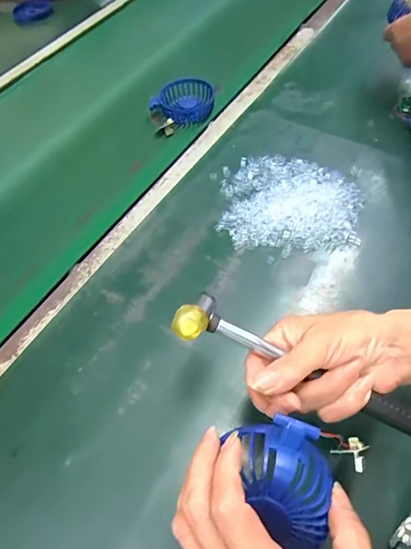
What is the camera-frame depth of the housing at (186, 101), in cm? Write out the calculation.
Edges: (149, 102), (214, 102)
Real span across the view ≈ 10.7 cm
Span in pixels = 214 − 149 = 65 px
Focal length ≈ 380 px
Depth = focal length × real span / span in pixels = 380 × 10.7 / 65 = 62.6 cm
